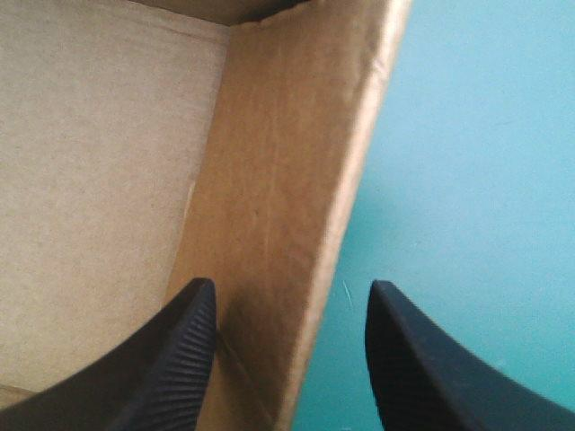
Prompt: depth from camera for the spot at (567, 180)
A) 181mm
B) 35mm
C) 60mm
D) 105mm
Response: A

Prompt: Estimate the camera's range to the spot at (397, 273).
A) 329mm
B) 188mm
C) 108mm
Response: B

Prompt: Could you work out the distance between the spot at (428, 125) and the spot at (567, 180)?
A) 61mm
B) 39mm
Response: A

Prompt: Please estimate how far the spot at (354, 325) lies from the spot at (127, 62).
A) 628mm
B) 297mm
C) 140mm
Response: C

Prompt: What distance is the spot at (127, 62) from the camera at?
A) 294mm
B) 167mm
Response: B

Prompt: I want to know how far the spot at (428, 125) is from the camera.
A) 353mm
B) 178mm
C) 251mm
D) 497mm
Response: B

